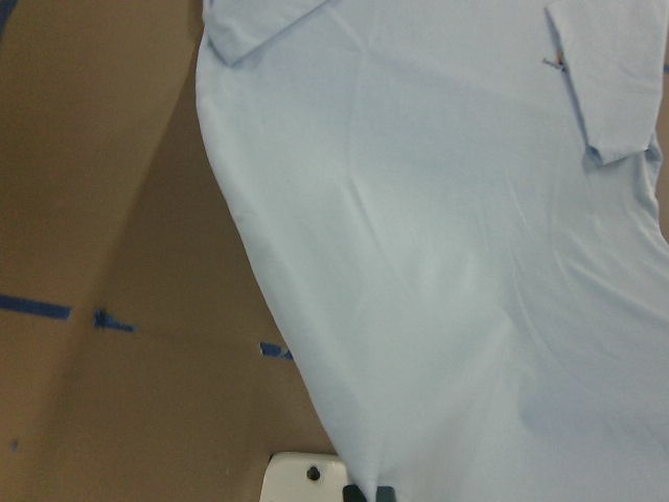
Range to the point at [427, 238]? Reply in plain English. From the lens, the point at [427, 238] is about 44.7 cm away.
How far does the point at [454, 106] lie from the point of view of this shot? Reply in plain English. The point at [454, 106] is at a depth of 46.2 cm.
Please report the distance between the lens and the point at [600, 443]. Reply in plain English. The distance from the camera to the point at [600, 443] comes out to 47.8 cm.
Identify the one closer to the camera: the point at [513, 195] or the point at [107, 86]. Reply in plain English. Looking at the point at [513, 195] and the point at [107, 86], the camera sits closer to the point at [107, 86].
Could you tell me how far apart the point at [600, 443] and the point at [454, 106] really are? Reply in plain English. The point at [600, 443] and the point at [454, 106] sit about 36.1 cm from each other.
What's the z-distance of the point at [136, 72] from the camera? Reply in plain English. The distance from the camera to the point at [136, 72] comes out to 36.9 cm.
